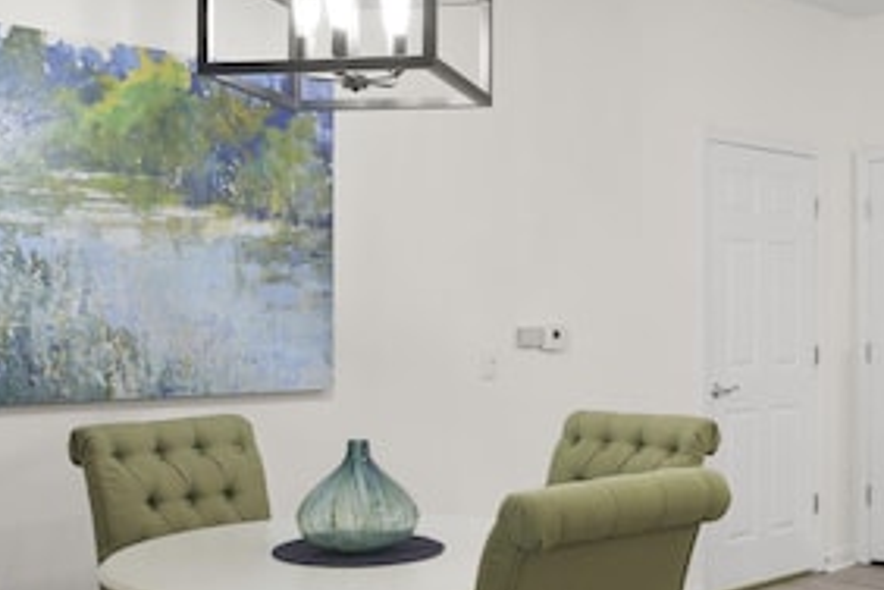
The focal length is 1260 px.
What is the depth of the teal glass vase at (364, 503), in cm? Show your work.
Edge pixels: (371, 448), (299, 537)
Real size ≈ 23.0 cm
Apparent size = √((371 − 299)² + (537 − 448)²) = 114 px
Depth = focal length × real size / apparent size = 1260 × 23.0 / 114 = 254.2 cm
